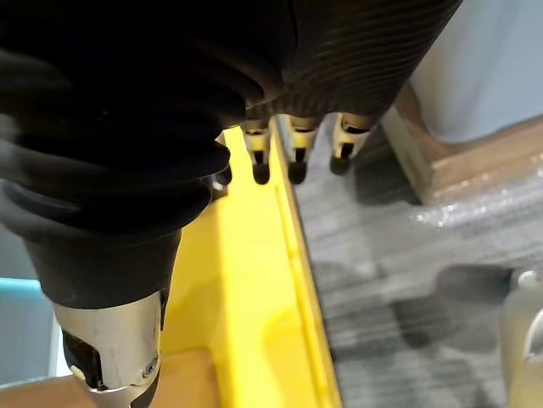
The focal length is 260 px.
For this image, determine the depth of point (456, 114). I need it in centimetres. Reply in plain English.
That's 29.6 centimetres.

camera to point (205, 348) distance pls
I need it in centimetres. Reply in plain English.
Looks like 45.4 centimetres.

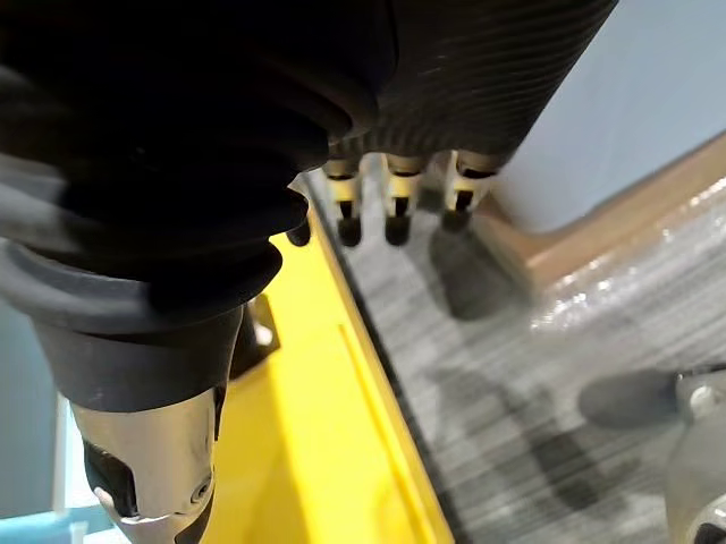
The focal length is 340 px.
For this image, determine the depth of point (497, 59). I need it in centimetres. Reply in plain English.
That's 6.4 centimetres.

camera to point (708, 155) distance pls
I need it in centimetres. Reply in plain English.
Looks like 36.2 centimetres.

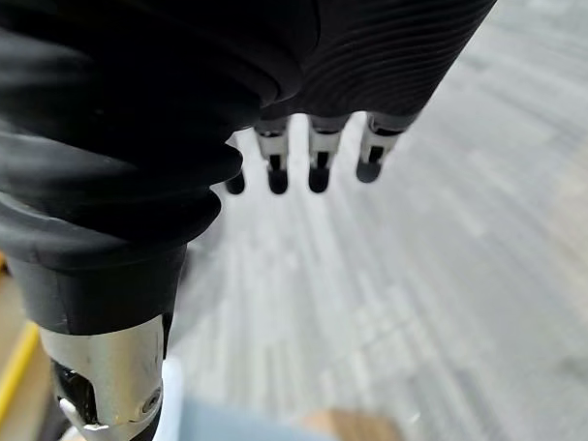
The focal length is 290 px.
For this image, determine the depth of point (426, 354). I need it in centimetres. Reply in plain English.
That's 58.8 centimetres.

camera to point (504, 282) distance pls
I need it in centimetres. Reply in plain English.
Looks like 55.4 centimetres.

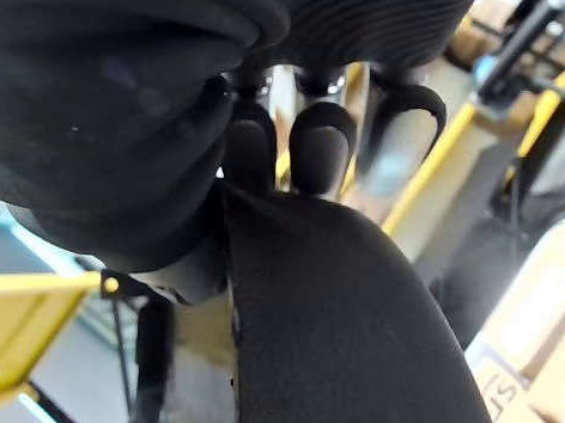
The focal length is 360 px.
For this image, determine the depth of point (92, 201). I need it in centimetres. Reply in plain English.
That's 6.5 centimetres.

camera to point (353, 276) distance pls
I need it in centimetres. Reply in plain English.
Looks like 7.6 centimetres.

